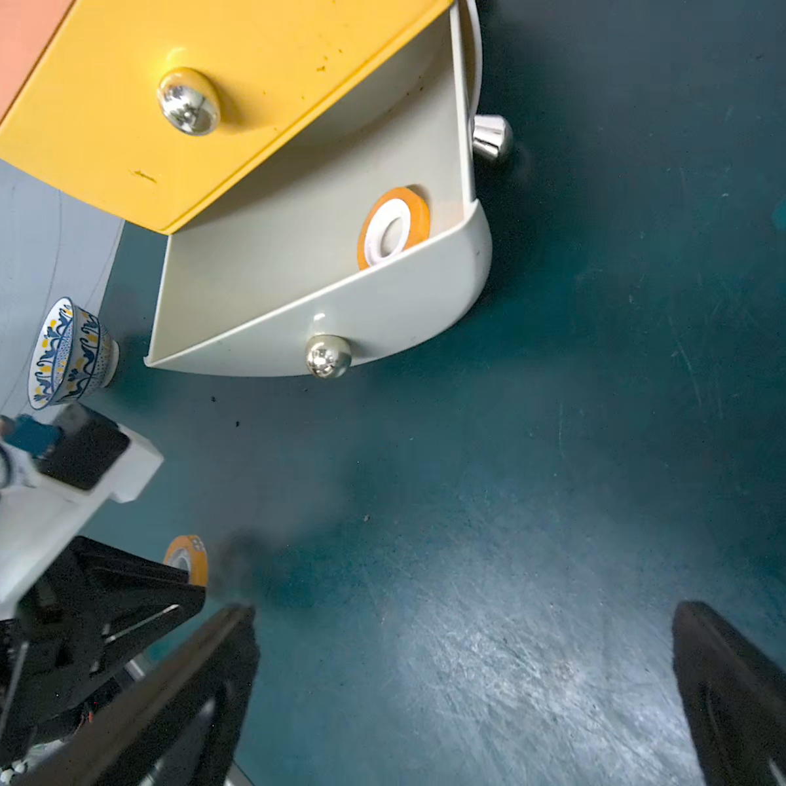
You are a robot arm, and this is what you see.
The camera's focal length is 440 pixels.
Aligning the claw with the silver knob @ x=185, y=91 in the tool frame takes 113mm to the left and 108mm up.
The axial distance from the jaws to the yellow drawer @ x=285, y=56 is 156mm.
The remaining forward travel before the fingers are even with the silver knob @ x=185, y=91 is 148mm.
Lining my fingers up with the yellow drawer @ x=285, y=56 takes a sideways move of 73mm to the left.
